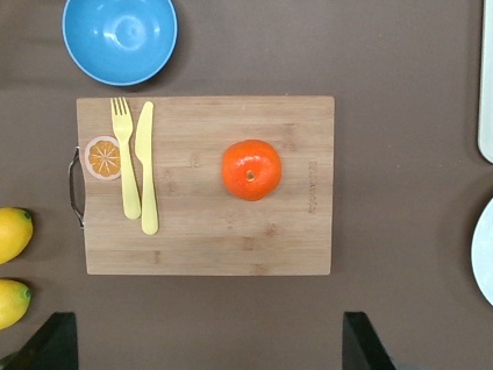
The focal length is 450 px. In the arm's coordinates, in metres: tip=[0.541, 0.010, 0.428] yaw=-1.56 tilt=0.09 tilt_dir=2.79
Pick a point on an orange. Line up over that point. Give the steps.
Orange: pixel (250, 170)
Going straight down, the gripper lands at: (241, 149)
Error right in the picture ≈ 0.010 m
Error up in the picture ≈ -0.022 m
Picture right, in the arm's axes = (cos(yaw), sin(yaw)) = (cos(-1.56), sin(-1.56)) = (0.011, -1.000)
Picture up, in the arm's axes = (-sin(yaw), cos(yaw)) = (1.000, 0.011)
Move = error right × picture right + error up × picture up = 0.010 × (0.011, -1.000) + (-0.022) × (1.000, 0.011) = (-0.022, -0.010) m
Target = tip + move = (0.541, 0.010) + (-0.022, -0.010) = (0.519, 0.000) m
Length of the move = √((-0.022)² + (-0.010)²) = 0.024 m
Lined up before moving (within 0.02 m)? 0.024 ≥ 0.02, so no
